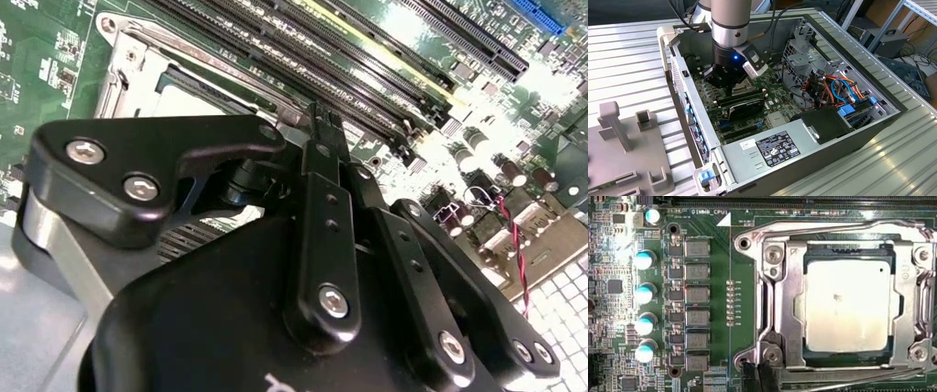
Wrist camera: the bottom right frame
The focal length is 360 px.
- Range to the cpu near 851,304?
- 0.166 meters
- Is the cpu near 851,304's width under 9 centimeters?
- yes
